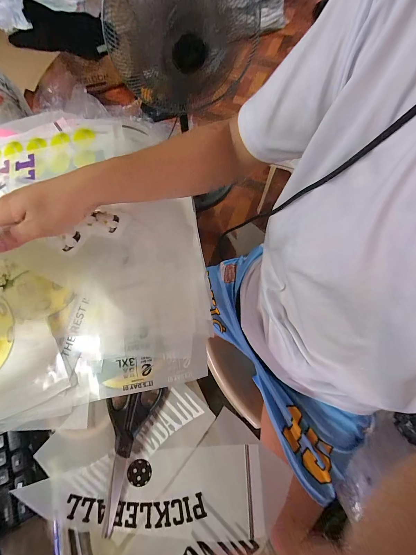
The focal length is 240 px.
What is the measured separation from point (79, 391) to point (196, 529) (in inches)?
8.20

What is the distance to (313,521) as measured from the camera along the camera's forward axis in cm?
48.1

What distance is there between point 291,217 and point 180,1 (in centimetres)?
212.3

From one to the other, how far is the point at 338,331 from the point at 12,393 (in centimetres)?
45.6

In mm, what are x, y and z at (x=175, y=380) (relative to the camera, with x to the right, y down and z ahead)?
(-43, 134, 319)

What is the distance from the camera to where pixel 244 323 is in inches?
19.61

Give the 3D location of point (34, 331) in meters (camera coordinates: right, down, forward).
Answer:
(-0.233, 0.072, 0.326)

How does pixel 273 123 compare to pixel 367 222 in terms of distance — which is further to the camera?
pixel 273 123

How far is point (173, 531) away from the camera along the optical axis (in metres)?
0.279

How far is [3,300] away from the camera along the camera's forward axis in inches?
13.36

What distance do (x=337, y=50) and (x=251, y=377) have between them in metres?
0.617

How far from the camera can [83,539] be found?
0.917 ft

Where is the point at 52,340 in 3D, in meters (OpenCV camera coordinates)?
(-0.206, 0.083, 0.323)

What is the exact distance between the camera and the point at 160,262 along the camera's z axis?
14.37 inches

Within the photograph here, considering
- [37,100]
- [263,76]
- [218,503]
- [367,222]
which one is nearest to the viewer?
[367,222]

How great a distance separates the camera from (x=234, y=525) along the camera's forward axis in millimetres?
284

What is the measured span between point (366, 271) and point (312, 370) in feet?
0.791

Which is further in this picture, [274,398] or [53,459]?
[274,398]

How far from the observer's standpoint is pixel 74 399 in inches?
12.13

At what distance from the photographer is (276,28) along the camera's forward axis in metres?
1.960

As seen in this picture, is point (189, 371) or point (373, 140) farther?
point (189, 371)

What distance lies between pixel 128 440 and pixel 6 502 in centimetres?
14.5

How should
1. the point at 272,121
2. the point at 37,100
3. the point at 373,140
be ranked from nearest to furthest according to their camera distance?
the point at 373,140 → the point at 272,121 → the point at 37,100
